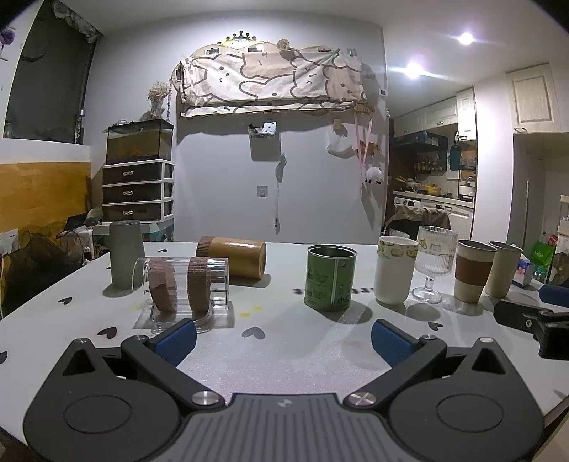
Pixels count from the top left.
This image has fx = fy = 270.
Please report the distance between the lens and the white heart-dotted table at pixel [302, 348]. 0.290 m
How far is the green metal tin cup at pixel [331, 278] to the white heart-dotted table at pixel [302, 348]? 0.114 m
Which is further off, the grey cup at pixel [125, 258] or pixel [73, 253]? Pixel [73, 253]
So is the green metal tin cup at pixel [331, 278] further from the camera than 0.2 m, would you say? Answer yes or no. Yes
